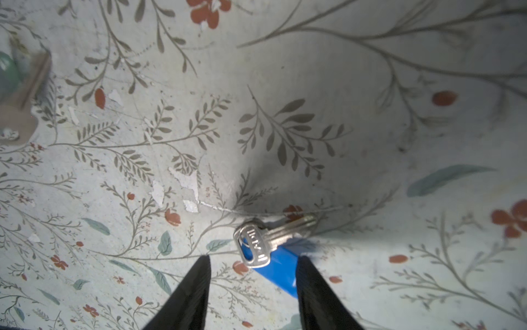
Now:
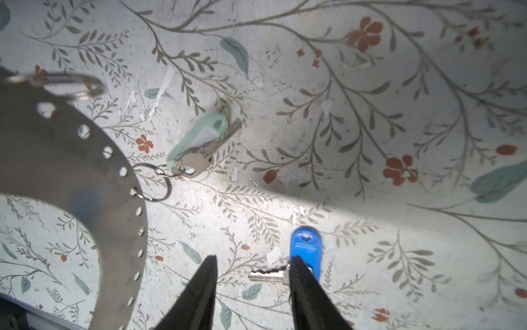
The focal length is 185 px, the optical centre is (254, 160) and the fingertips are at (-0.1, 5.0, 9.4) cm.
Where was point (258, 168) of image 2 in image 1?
[85, 95]
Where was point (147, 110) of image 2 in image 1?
out of view
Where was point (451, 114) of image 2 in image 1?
out of view
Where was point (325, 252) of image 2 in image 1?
[198, 163]
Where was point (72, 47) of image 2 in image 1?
out of view
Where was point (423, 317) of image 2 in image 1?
[339, 195]
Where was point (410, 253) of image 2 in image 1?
[279, 115]
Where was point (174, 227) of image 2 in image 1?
[70, 205]
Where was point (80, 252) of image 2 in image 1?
[29, 266]
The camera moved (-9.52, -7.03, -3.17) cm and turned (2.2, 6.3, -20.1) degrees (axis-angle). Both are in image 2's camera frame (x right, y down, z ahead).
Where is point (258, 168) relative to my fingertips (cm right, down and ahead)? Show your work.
Match in image 1: (85, 95)
Lens distortion: small
Without the rotation = (85, 95) rotated by (-2.2, -6.3, 20.1) degrees = (84, 34)
Shift in x = 84 - 258 = -174 px
Pixels from centre = 84 - 254 = -170 px
Depth = (focal length · move right - pixels from centre · move ahead) / shift = (185 · (-9.52) - (-170) · (-3.17)) / (-174) = (-1761.2 - 538.9) / (-174) = -2300.1 / (-174) = 13.2 cm
Right of the camera = (x - centre x) · depth / focal length = (258 - 254) · 13.2 / 185 = 0.3 cm
Down from the camera = (y - centre y) · depth / focal length = (168 - 160) · 13.2 / 185 = 0.6 cm
Offset = (right, down, depth) - fingertips = (0.3, 0.6, 13.2) - (-0.1, 5.0, 9.4) = (0.4, -4.4, 3.8) cm
Would closing now pinch that exact spot? no
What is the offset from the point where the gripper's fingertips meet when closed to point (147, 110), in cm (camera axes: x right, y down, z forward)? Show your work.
Match in image 1: out of view, so can't triangulate
Depth ≈ 13.9 cm
Right of the camera ≈ -8.0 cm
Down from the camera ≈ -3.5 cm
Offset = (right, down, depth) - fingertips = (-8.0, -3.5, 13.9) - (-0.1, 5.0, 9.4) = (-7.9, -8.5, 4.5) cm
Would closing now pinch that exact spot? no
